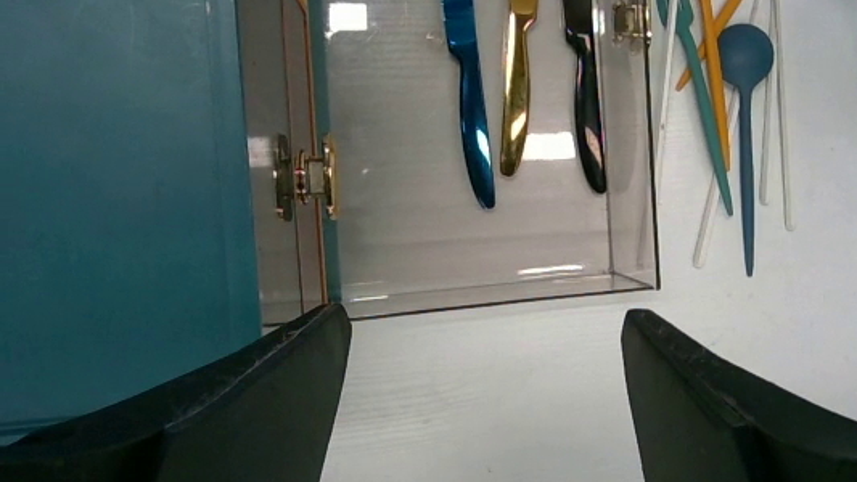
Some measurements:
**Question:** Scanning the photo from the right edge inward, does the gold knife @ x=518, y=12 show up later than the teal chest @ x=113, y=142?
**Answer:** No.

**Question:** In a depth map where nearer surfaces are rendered brighter, which of the blue knife @ x=462, y=45 or the teal chest @ x=113, y=142 would appear brighter?
**Answer:** The teal chest.

**Question:** If you reflected this image in a mirror held along its bottom edge, would the reflection show the teal chest @ x=113, y=142 to the right or left of the blue knife @ x=462, y=45?
**Answer:** Left.

**Question:** If you set aside whichever of the gold knife @ x=518, y=12 and the teal chest @ x=113, y=142 is farther from the camera, is the teal chest @ x=113, y=142 what remains?
**Answer:** Yes.

**Question:** If grasping right here misses the black knife @ x=582, y=45, should the retry be further to the right or left in the camera view?
**Answer:** Right.

**Question:** Between saying the black knife @ x=582, y=45 is on the photo's right and saying it is on the photo's left, which is accurate, the second or the first?
**Answer:** The first.

